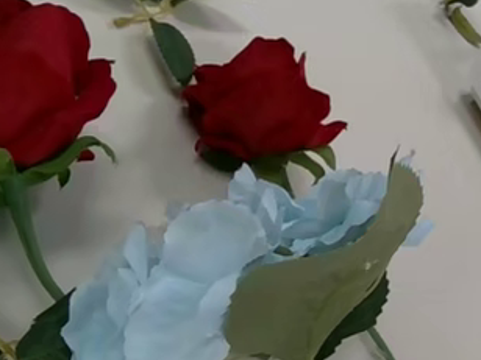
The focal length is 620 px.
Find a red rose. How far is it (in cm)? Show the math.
Position in the image: (263, 98)
Edge pixels: (200, 135), (307, 84)
Size in the image = √((307 - 200)² + (135 - 84)²) = 119 px
Actual size ≈ 6.4 cm
Depth = focal length · actual size / size in the image = 620 · 6.4 / 119 = 33.3 cm
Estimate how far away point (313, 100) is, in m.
0.339
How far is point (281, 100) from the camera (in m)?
0.324
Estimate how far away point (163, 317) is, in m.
0.192
